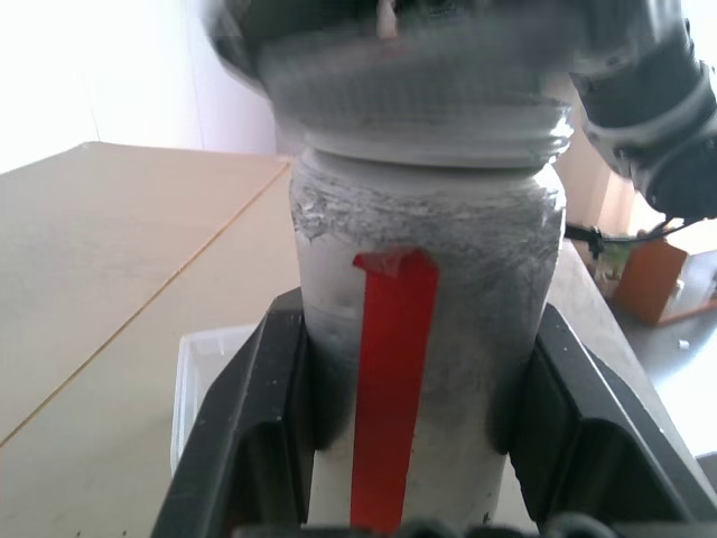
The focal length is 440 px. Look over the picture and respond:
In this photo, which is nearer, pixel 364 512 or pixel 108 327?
pixel 364 512

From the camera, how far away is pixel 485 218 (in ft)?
0.186

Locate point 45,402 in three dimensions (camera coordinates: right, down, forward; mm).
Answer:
(-195, 81, 268)

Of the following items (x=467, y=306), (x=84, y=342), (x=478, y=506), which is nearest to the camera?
(x=467, y=306)

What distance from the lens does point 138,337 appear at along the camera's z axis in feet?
1.068

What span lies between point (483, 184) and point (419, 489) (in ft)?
0.170

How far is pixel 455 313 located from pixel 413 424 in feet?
0.065

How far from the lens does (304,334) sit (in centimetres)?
7.3

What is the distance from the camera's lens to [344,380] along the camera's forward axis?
0.070m

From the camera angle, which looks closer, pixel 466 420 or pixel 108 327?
pixel 466 420

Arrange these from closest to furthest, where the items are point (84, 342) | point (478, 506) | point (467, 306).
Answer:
point (467, 306)
point (478, 506)
point (84, 342)

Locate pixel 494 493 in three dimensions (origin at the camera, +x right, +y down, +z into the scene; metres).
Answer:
(0.026, 0.043, 0.085)

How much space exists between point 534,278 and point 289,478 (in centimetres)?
4.6

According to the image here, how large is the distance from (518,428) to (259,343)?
1.83 inches

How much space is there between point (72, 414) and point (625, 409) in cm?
29.7

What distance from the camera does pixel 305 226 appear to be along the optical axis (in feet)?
0.211

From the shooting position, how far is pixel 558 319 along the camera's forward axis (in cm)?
7.6

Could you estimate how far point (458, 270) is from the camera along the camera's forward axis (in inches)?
2.28

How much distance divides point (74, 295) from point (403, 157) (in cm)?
40.4

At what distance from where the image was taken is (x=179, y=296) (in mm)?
375

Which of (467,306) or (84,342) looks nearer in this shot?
(467,306)

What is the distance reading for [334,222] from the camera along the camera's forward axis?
6.0cm

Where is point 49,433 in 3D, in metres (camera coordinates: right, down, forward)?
(-0.178, 0.092, 0.248)
